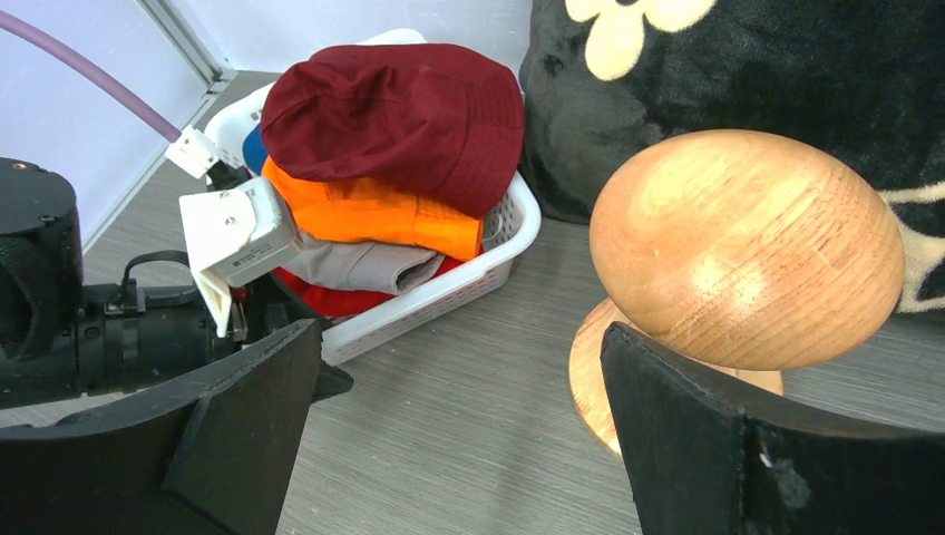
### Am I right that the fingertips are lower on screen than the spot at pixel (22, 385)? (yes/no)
No

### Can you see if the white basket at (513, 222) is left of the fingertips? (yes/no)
No

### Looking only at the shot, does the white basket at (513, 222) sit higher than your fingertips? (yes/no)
Yes

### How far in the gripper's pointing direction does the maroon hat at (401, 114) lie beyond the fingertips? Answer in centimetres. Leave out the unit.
27.7

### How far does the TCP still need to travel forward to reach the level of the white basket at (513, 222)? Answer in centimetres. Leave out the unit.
20.9

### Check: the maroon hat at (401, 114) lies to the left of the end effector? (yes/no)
Yes

